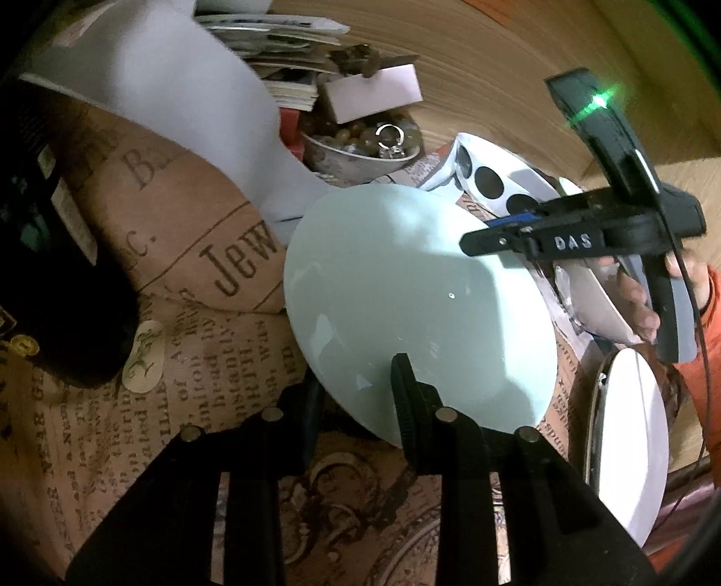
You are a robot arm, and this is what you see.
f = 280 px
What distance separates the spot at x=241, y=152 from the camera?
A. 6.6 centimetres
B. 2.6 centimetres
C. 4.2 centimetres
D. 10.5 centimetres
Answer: D
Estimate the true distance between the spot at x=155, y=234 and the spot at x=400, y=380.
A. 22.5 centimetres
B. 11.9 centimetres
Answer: B
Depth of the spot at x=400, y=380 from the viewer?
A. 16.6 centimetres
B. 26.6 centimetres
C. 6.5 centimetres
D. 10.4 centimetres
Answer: D
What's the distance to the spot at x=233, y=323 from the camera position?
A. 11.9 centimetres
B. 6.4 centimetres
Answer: A
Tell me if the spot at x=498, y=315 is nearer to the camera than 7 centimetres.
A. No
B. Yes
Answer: A
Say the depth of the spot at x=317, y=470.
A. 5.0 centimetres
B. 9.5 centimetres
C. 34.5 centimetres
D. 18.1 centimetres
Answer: B
